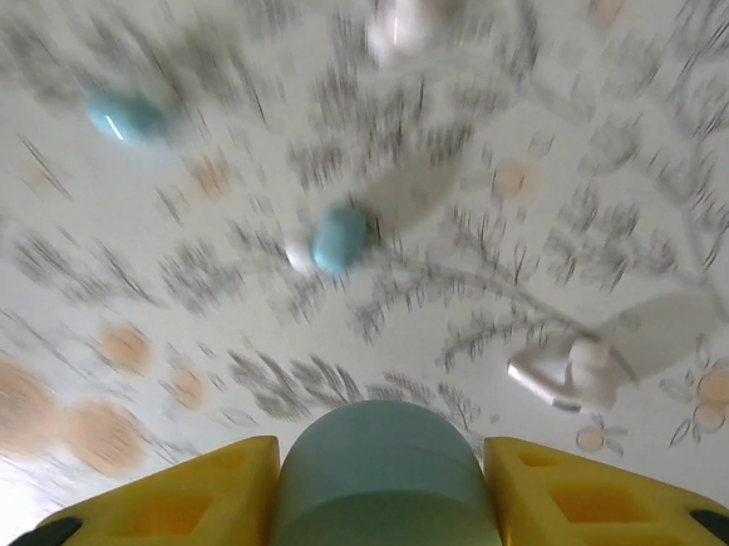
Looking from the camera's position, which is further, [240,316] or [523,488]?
[240,316]

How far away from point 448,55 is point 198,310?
4.61 inches

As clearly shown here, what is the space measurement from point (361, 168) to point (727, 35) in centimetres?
11.1

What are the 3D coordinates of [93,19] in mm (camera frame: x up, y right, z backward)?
(83, -89, -161)

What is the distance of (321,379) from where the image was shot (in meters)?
0.17

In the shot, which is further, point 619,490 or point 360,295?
point 360,295

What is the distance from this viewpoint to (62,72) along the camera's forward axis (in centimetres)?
16.5

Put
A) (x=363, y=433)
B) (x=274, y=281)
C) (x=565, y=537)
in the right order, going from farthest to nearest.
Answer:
(x=274, y=281)
(x=363, y=433)
(x=565, y=537)

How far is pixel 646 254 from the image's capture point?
14.7 centimetres

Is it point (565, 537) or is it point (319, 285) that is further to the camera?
point (319, 285)

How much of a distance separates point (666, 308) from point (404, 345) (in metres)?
0.08

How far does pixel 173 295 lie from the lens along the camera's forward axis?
6.79 inches

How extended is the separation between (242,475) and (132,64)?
14.3 centimetres

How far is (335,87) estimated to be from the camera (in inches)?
6.02

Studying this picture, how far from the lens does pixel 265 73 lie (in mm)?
156

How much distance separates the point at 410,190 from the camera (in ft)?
0.51

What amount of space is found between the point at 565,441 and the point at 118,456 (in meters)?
0.16

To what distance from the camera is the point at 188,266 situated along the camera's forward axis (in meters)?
0.17

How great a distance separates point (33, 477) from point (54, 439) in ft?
0.07

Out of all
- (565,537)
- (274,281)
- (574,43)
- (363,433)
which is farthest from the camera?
(274,281)

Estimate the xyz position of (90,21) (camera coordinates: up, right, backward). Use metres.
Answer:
(0.082, -0.089, -0.161)

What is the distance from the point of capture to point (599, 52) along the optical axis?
0.460ft

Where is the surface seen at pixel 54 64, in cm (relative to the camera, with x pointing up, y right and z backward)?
(7.0, -10.4, -16.5)
